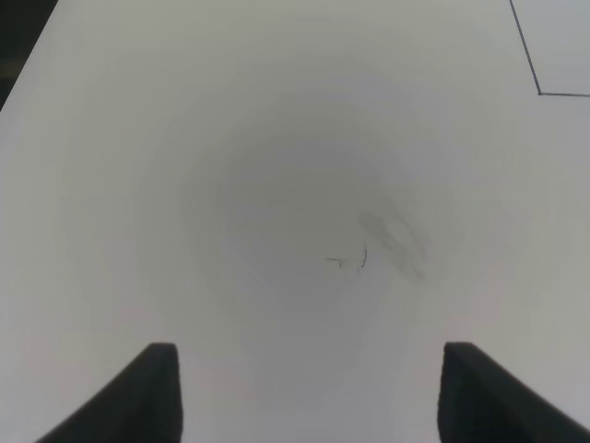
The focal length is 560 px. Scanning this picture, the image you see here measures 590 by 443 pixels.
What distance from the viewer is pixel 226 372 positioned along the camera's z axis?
35.5 cm

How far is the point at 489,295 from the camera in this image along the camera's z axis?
0.380 m

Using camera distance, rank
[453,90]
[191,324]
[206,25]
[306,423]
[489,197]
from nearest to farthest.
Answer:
1. [306,423]
2. [191,324]
3. [489,197]
4. [453,90]
5. [206,25]

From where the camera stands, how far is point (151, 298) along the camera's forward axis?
0.384 meters

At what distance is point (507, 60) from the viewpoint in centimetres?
50.7

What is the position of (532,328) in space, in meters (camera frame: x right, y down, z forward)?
(0.154, 0.071, 0.367)

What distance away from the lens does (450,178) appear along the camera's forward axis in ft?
1.427

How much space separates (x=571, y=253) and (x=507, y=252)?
4.3 centimetres

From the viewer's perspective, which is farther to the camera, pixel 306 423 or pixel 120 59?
pixel 120 59

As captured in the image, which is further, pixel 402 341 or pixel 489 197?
pixel 489 197

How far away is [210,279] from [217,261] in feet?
0.047

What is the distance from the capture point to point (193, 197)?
43.0 centimetres

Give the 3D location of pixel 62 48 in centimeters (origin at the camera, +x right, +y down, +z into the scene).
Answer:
(-21.7, -15.9, 53.0)

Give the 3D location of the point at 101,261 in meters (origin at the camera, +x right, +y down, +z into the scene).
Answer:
(-0.137, 0.031, 0.401)

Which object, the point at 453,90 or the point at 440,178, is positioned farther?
the point at 453,90

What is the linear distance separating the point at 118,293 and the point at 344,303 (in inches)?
6.09

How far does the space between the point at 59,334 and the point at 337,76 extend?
1.014 feet

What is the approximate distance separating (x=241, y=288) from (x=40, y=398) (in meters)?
0.141

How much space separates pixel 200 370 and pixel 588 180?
0.318 metres

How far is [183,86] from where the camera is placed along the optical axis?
49.8cm

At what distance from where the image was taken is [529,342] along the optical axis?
36.1 centimetres

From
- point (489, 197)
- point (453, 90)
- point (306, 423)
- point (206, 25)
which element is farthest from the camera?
point (206, 25)

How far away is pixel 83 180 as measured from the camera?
1.449 ft
